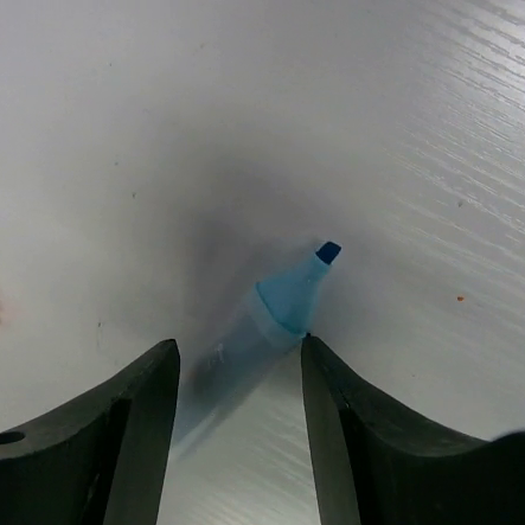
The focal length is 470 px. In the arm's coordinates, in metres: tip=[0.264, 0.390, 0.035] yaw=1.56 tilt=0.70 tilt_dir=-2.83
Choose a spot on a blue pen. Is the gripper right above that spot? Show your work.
Blue pen: pixel (273, 325)
Spot straight below the gripper: (246, 340)
Offset right in the image ≈ 0.009 m
Offset up in the image ≈ 0.006 m
Image right, in the arm's axes = (cos(yaw), sin(yaw)) = (cos(1.56), sin(1.56)) = (0.011, 1.000)
Image up, in the arm's axes = (-sin(yaw), cos(yaw)) = (-1.000, 0.011)
Move = offset right × image right + offset up × image up = 0.009 × (0.011, 1.000) + 0.006 × (-1.000, 0.011) = (-0.006, 0.009) m
New position = tip + move = (0.264, 0.390) + (-0.006, 0.009) = (0.258, 0.399) m
Length of the move = √((-0.006)² + 0.009²) = 0.011 m
Lined up (within 0.02 m)? 0.011 < 0.02, so yes
